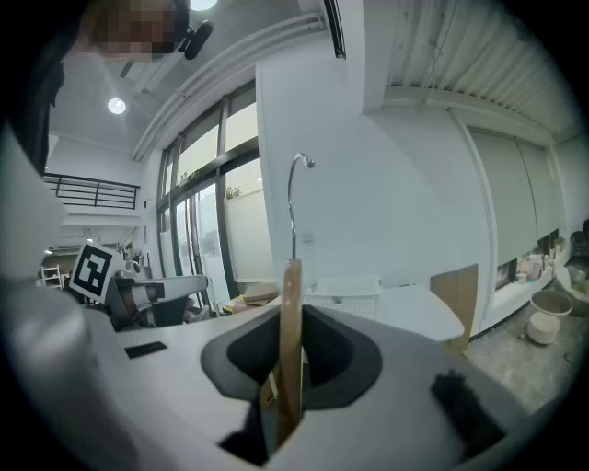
Between the container at (348, 297) and point (329, 158), the one that lies farther from the camera is point (329, 158).
The distance between the lens and point (288, 154) is 1.31 meters.
As far as I can tell, point (264, 110) is 1.40 meters from the camera.
From the lens, point (184, 207) is about 2.24 meters away.
The distance separating point (184, 207) and the container at (348, 297) is roughly 3.06 meters.
Relative to the camera, point (168, 258) sits at a depth of 2.44 meters.
The distance from the camera to point (279, 294) comes out to 1.31 meters.
